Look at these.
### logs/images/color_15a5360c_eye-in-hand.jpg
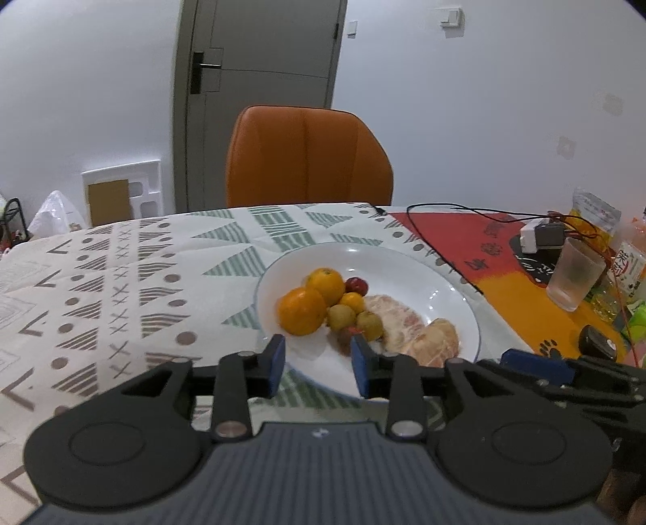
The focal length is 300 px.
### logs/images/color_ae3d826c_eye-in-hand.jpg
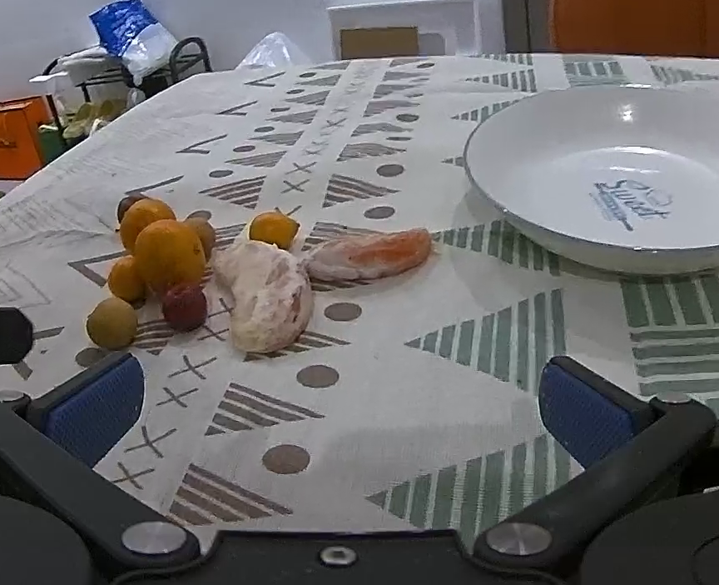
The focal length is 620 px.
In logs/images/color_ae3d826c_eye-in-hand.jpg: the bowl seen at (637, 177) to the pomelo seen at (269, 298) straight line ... 23.8 centimeters
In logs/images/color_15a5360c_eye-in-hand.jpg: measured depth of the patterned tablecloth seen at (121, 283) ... 28.0 centimeters
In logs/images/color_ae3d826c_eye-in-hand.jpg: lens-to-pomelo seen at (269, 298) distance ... 30.2 centimeters
